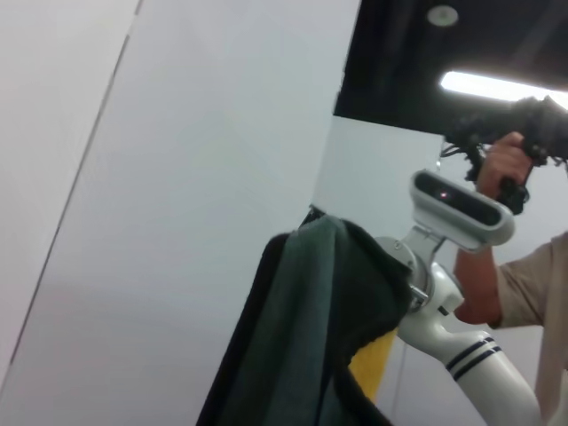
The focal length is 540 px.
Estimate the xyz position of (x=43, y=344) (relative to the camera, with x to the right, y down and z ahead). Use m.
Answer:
(-0.371, 0.205, 0.863)

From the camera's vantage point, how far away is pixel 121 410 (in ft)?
2.816

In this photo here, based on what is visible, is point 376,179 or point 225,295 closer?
point 225,295

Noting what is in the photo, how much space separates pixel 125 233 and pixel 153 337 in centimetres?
18.0

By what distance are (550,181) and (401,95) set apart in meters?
2.412

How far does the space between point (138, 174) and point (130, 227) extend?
95 mm

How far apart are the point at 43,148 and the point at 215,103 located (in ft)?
0.988

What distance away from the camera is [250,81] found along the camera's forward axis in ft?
3.269

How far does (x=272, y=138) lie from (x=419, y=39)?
2840 mm

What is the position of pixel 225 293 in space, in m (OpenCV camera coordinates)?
(-0.089, 0.133, 0.921)

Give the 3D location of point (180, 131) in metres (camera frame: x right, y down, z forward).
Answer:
(-0.173, -0.149, 0.964)

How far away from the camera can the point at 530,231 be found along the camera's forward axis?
130.0cm

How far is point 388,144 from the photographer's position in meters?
1.445

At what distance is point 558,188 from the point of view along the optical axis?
1.317 m

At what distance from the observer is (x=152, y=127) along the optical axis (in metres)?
0.960

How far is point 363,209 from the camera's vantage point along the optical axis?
1380 mm

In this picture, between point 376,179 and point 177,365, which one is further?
point 376,179

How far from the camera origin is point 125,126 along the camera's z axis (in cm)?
95.4

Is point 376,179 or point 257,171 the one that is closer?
point 257,171

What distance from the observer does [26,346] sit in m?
0.856

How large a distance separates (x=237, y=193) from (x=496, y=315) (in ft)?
1.541
